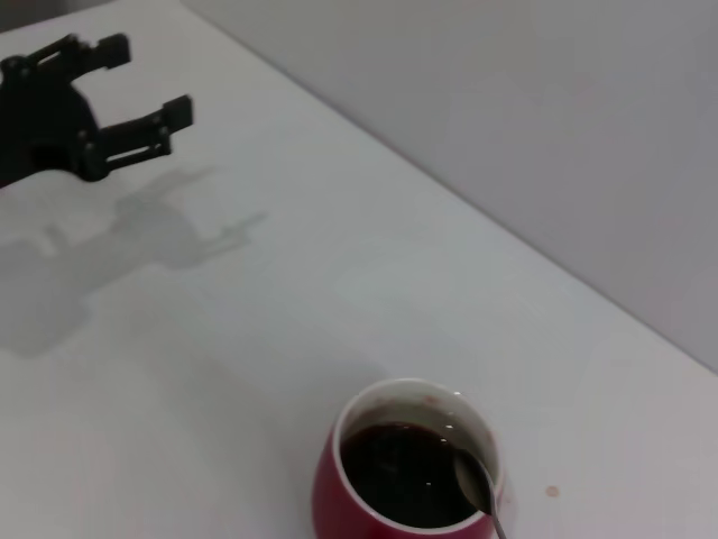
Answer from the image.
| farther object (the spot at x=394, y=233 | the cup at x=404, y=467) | spot at x=394, y=233 |
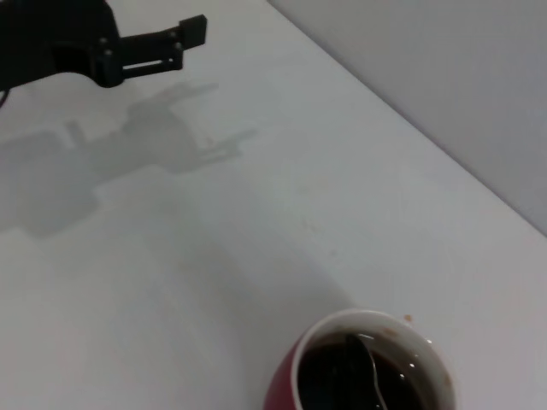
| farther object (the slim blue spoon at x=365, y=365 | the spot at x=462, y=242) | spot at x=462, y=242 |
